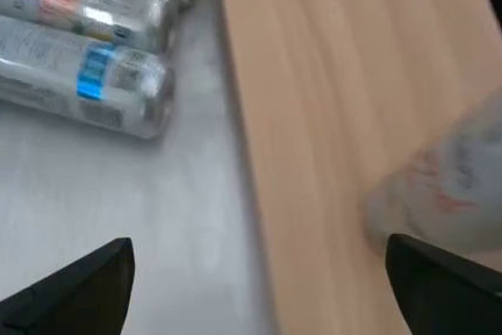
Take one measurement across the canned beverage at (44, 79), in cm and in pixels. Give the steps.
Physical size ≈ 5.3 cm
Edges: (37, 108), (57, 30)
Apparent size = √((57 − 37)² + (108 − 30)²) = 81 px
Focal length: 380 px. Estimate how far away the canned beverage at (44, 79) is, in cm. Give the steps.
Distance = focal length × physical size / apparent size = 380 × 5.3 / 81 = 24.9 cm
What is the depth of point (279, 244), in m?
0.22
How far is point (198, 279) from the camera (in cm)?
25.9
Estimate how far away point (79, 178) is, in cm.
27.6
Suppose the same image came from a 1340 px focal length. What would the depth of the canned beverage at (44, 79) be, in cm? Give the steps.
Distance = focal length × physical size / apparent size = 1340 × 5.3 / 81 = 87.7 cm
